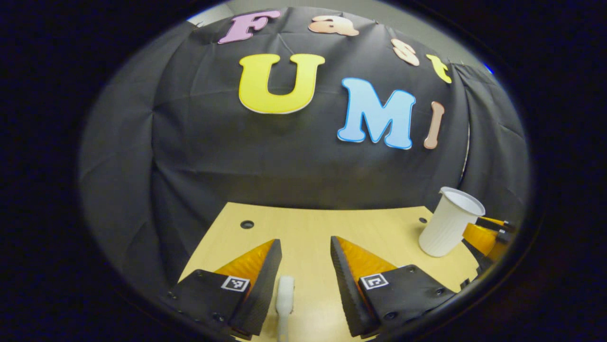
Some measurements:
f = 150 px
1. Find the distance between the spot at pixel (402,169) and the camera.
51.3 centimeters.
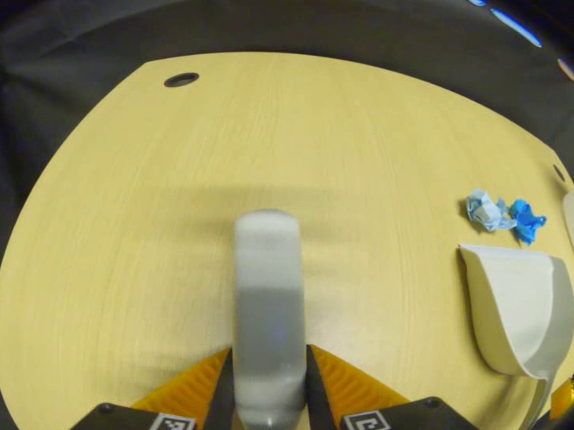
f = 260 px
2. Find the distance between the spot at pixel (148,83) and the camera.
34.0 centimeters.
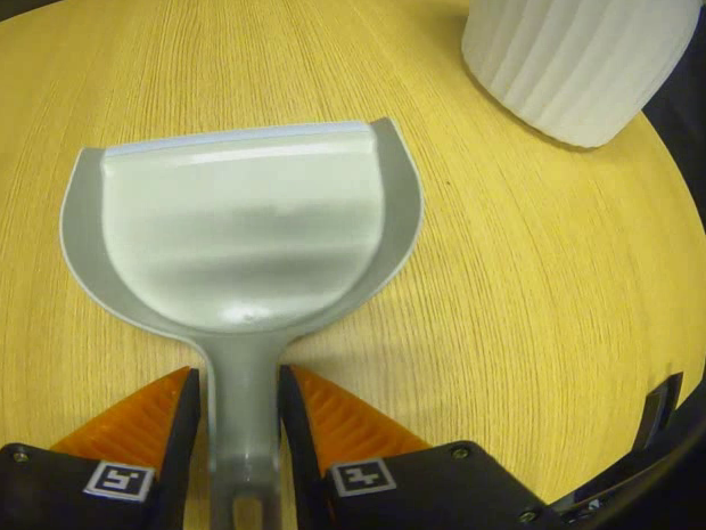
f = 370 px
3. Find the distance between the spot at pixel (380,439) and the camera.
10.5 centimeters.
